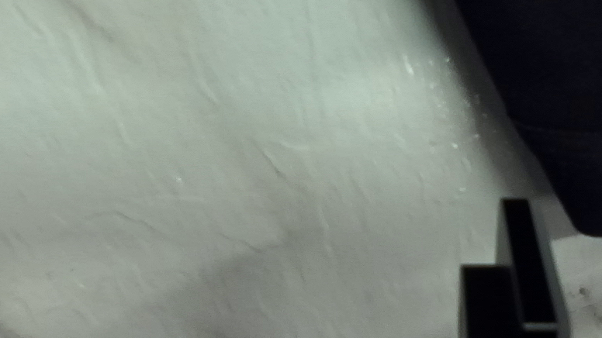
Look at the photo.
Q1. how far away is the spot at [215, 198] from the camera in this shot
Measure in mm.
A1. It's 201 millimeters away.

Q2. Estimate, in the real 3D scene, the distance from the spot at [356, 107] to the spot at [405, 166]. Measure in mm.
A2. ~21 millimeters

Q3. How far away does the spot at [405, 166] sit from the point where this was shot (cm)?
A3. Depth: 20.0 centimeters.

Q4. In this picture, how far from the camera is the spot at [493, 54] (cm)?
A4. Around 17.0 centimeters.

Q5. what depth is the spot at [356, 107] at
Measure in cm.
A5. Roughly 19.1 centimeters from the viewpoint.

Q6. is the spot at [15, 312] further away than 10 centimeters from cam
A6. yep

